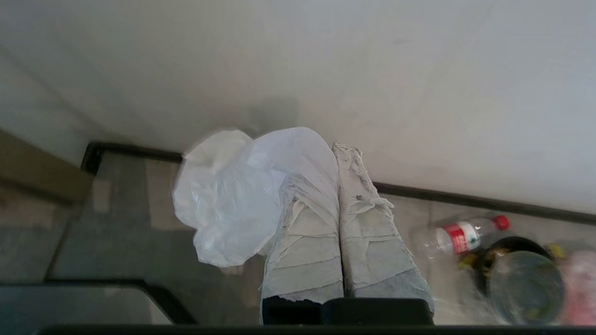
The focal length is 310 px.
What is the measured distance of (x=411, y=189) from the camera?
71.0cm

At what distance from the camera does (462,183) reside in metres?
0.635

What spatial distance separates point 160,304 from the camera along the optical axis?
1.446 feet

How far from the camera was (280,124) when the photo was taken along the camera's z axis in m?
0.511

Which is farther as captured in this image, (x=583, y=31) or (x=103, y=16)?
(x=103, y=16)

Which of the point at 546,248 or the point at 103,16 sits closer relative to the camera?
the point at 103,16

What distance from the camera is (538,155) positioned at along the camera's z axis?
47.9 cm

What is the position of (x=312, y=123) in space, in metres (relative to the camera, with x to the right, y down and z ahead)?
(0.022, -0.070, 0.493)

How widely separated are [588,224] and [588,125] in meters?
0.457

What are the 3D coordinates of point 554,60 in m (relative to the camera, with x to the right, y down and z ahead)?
(0.251, -0.105, 0.298)

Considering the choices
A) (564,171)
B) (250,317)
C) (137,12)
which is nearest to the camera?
(137,12)

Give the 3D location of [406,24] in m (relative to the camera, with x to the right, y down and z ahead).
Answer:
(0.101, -0.134, 0.286)

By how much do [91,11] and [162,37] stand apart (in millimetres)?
73

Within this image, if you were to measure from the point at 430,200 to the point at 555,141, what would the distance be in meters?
0.310

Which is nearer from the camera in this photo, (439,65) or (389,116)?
(439,65)

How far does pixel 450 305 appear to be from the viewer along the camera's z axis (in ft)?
2.089

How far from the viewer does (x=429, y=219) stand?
700 mm

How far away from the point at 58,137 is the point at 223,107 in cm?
43.9

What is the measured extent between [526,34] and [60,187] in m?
0.816

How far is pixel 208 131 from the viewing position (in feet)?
1.909

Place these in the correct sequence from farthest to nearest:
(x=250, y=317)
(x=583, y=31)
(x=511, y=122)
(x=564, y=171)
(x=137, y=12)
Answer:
(x=250, y=317), (x=564, y=171), (x=511, y=122), (x=137, y=12), (x=583, y=31)

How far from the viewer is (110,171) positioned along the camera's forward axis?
748mm

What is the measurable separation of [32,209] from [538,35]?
0.966 meters
